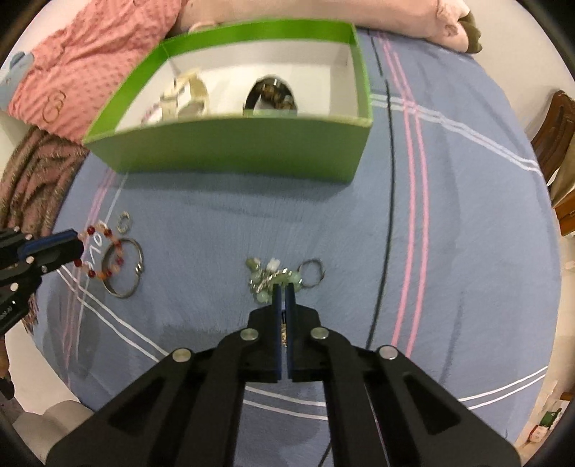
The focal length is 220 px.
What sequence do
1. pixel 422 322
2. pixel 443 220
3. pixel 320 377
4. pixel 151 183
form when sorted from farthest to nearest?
1. pixel 151 183
2. pixel 443 220
3. pixel 422 322
4. pixel 320 377

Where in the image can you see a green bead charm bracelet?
(267, 276)

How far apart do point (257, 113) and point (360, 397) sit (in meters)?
0.147

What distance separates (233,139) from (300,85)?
5.84 inches

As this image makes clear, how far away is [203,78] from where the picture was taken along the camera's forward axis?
25.4cm

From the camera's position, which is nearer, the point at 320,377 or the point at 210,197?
the point at 320,377

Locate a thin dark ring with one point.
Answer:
(311,271)

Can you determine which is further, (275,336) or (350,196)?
(350,196)

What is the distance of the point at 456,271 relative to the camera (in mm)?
150

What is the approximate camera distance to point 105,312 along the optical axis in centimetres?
16.6

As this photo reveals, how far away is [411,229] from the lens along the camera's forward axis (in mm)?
166

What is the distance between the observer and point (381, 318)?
14.9 centimetres

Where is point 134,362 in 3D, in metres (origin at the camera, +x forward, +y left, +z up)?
(0.149, 0.143, -0.122)

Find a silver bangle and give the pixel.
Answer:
(125, 271)

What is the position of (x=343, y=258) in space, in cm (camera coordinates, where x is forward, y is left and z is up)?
(16.5, -4.5, -1.8)

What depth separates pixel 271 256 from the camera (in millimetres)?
171

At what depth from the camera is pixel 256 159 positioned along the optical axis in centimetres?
16.9

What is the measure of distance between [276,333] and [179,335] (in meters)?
0.122

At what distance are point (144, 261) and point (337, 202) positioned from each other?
0.185 m

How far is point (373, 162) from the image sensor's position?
0.188m
